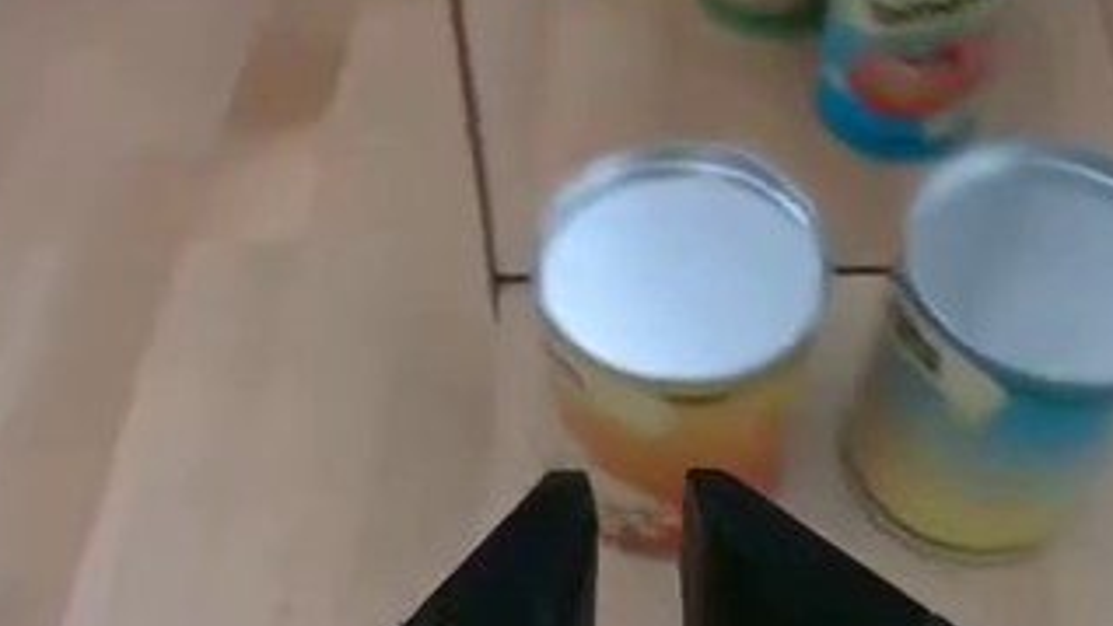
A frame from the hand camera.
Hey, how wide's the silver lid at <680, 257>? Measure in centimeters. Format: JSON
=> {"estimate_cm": 6.5}
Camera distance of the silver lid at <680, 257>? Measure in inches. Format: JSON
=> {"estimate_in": 10.2}
